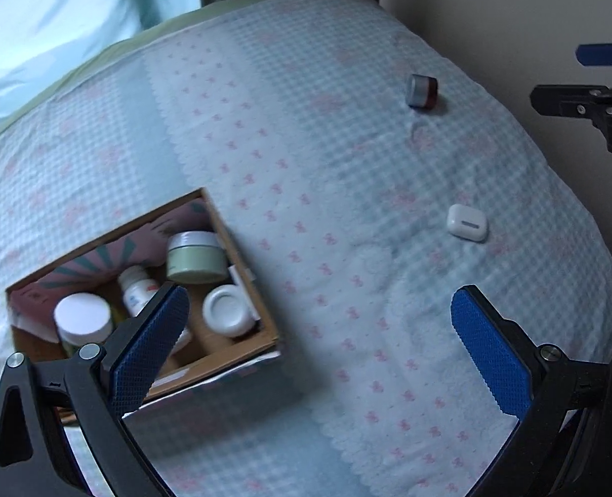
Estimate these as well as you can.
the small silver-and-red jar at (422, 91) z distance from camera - 393 mm
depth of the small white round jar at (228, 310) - 305 mm
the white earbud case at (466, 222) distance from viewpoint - 362 mm
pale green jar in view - YES
